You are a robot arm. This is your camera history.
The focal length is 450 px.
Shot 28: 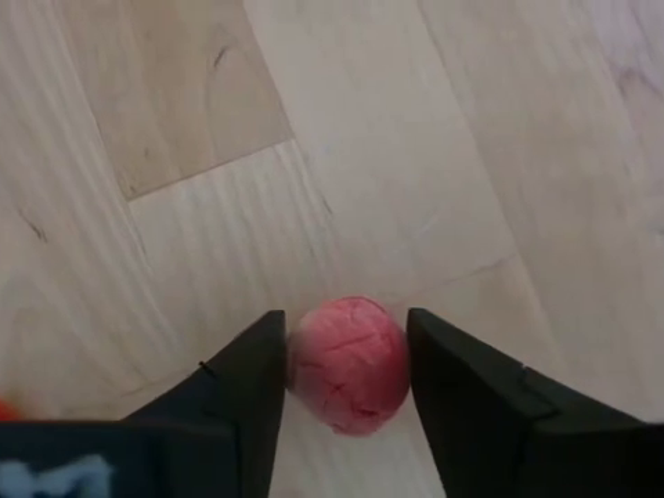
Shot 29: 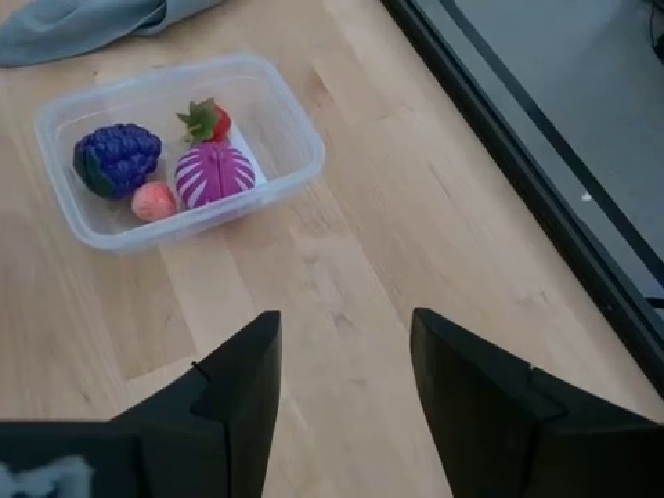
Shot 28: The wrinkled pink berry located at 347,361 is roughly 29 mm across.
